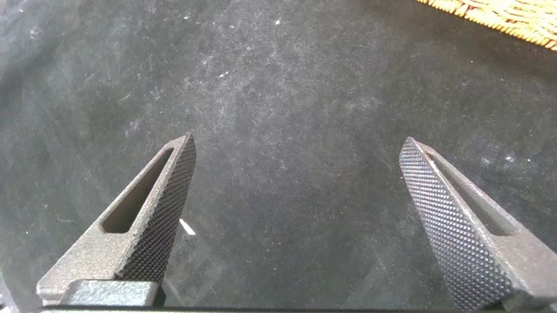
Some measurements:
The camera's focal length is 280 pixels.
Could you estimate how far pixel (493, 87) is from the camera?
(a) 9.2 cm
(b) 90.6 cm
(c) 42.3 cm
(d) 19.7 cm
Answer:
(d)
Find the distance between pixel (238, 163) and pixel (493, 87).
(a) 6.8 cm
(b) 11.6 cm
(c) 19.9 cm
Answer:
(c)
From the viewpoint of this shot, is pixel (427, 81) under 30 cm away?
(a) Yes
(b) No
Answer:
(a)
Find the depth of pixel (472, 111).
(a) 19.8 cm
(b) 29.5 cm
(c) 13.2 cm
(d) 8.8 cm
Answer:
(a)
